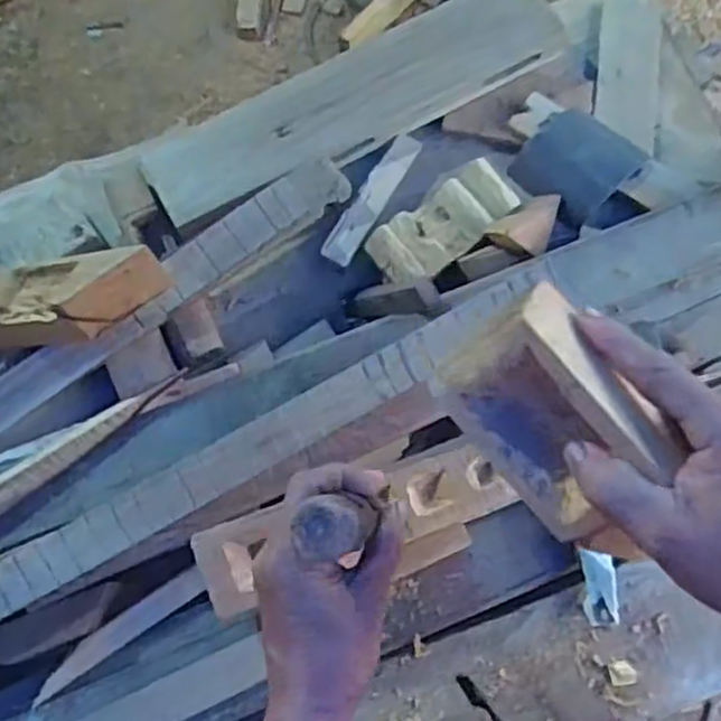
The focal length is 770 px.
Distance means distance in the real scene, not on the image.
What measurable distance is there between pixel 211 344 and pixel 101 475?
6.29 inches

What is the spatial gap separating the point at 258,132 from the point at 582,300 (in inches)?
14.56

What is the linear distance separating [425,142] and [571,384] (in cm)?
53.9

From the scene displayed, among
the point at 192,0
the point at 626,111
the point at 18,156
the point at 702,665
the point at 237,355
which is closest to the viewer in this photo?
the point at 702,665

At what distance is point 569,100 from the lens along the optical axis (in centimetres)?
83.8

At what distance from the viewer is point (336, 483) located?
0.408 metres

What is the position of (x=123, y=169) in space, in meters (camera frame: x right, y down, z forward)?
(-0.251, -0.203, 0.817)

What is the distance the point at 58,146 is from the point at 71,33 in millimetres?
349

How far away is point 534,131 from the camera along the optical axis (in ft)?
2.630

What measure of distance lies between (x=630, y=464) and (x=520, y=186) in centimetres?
54.0

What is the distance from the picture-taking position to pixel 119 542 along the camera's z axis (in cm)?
61.2

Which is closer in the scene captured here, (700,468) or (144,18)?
(700,468)

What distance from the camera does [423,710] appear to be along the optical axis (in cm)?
61.7

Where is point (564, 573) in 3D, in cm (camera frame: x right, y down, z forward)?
(17.0, 17.7, 63.8)

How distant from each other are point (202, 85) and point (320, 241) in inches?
41.83

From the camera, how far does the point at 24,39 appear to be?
178.6cm

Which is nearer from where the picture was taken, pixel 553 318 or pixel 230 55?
pixel 553 318

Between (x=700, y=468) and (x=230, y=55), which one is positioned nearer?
(x=700, y=468)

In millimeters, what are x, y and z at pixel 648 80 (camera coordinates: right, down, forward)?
(322, -313, 858)

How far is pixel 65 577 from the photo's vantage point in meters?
0.607

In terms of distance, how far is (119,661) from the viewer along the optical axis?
63.2 cm

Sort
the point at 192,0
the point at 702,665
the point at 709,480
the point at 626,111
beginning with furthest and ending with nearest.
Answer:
1. the point at 192,0
2. the point at 626,111
3. the point at 702,665
4. the point at 709,480

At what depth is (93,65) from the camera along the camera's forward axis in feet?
5.674
